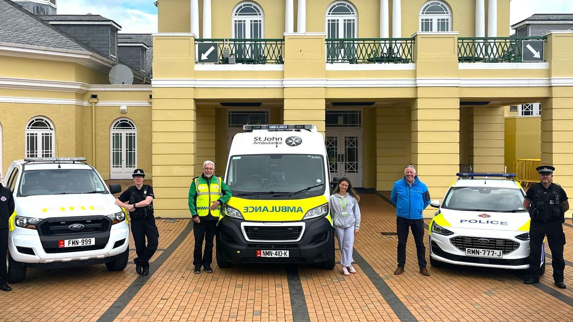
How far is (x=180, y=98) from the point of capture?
14414mm

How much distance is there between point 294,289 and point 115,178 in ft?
55.4

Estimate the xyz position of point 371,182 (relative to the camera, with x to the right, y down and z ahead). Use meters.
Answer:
(3.43, 0.88, 20.64)

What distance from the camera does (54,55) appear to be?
2017 centimetres

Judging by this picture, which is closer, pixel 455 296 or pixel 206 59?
pixel 455 296

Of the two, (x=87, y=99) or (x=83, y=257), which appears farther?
(x=87, y=99)

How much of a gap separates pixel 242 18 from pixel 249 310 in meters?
15.6

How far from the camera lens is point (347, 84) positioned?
48.5 feet

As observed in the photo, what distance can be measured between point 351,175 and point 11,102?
13772mm

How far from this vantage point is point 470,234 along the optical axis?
846 centimetres

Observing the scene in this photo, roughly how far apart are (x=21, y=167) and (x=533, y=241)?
8826 millimetres

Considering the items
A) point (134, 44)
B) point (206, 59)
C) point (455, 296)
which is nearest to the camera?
point (455, 296)

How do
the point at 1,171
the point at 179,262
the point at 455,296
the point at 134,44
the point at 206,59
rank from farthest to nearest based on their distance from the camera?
the point at 134,44
the point at 1,171
the point at 206,59
the point at 179,262
the point at 455,296

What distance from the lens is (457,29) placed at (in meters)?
20.7

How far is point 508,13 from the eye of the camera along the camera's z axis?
21.2 m

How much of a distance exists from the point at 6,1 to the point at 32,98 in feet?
22.0

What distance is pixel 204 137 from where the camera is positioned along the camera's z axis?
19.9m

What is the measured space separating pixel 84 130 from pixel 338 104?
11356 mm

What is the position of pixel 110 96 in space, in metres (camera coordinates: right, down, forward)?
(-7.88, -2.88, 22.56)

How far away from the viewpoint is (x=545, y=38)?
15150 mm

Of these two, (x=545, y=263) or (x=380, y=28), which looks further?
(x=380, y=28)

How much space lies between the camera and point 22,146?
1987 cm

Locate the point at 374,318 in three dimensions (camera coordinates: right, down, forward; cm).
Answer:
(116, 208, 680)
